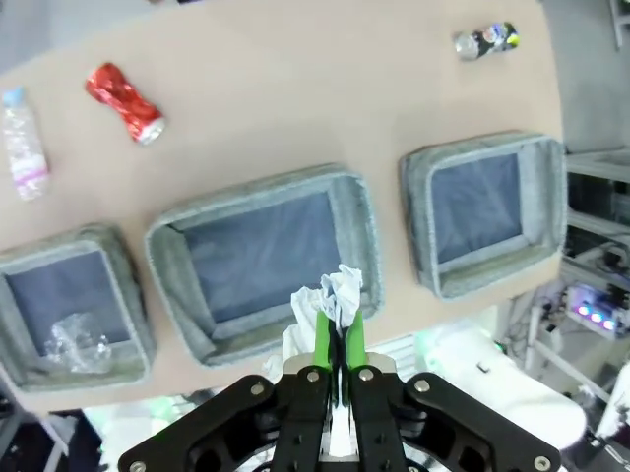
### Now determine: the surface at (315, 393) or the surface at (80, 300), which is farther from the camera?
surface at (80, 300)

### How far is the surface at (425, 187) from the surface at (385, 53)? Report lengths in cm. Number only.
21.2

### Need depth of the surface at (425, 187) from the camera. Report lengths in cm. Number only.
45.6

